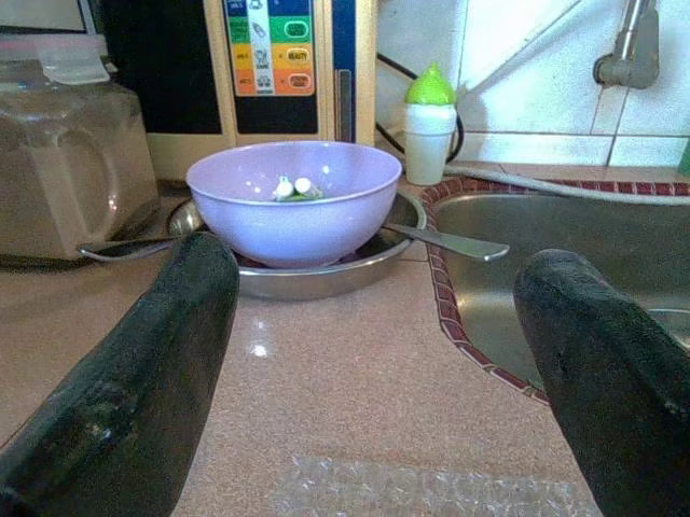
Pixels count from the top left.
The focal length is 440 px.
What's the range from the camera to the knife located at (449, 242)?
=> Maybe 24.2 centimeters.
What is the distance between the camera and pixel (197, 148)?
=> Approximately 39.4 centimeters.
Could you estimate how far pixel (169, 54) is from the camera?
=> 35.9 centimeters, roughly.
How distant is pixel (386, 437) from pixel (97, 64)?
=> I get 29.2 centimeters.
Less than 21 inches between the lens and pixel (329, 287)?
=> Yes.
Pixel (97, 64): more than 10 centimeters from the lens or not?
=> Yes.
